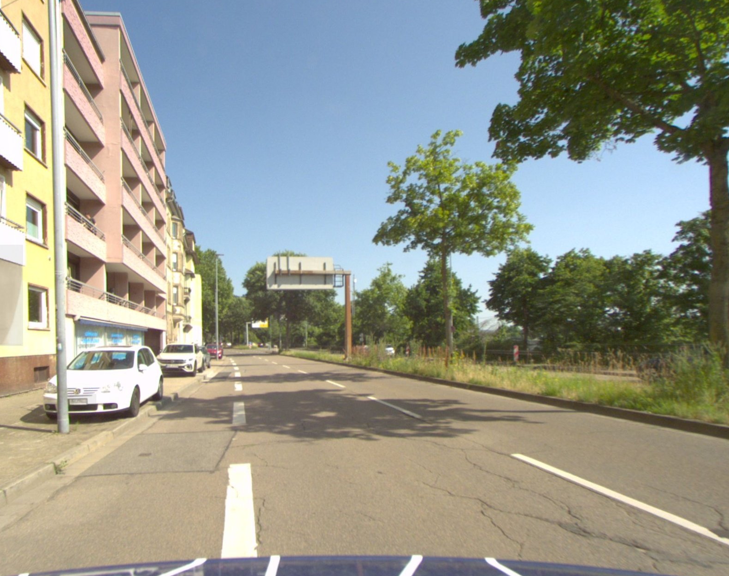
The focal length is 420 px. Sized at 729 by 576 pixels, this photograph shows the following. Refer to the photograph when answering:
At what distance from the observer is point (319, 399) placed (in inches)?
489

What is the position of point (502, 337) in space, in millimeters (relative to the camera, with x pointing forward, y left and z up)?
(44577, -12737, -5134)

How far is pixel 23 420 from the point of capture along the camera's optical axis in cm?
746

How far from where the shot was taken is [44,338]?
11909 mm

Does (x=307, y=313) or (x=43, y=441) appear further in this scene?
(x=307, y=313)

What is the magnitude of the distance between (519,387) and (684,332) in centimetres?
2020

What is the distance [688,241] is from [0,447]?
3022 cm

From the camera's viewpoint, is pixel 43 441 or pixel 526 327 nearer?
pixel 43 441

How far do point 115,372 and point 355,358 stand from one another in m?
18.4

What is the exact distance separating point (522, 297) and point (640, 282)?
6.83 meters

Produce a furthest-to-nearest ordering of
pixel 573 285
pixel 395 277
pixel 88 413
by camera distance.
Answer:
pixel 395 277
pixel 573 285
pixel 88 413

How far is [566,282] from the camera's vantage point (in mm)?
31091

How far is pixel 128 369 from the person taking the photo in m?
8.95

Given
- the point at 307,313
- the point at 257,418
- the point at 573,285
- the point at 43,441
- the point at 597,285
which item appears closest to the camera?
the point at 43,441

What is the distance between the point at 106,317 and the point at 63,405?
45.3 feet

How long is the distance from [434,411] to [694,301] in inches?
765

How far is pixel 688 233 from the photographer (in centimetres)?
2657

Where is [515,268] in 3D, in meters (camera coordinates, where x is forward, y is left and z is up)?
(34.31, -10.46, 1.16)

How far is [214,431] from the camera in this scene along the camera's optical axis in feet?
24.3

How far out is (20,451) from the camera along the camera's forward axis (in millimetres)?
5291

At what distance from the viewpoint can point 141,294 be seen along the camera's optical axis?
2634 centimetres

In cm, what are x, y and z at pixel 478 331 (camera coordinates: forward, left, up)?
(4784, -1139, -481)
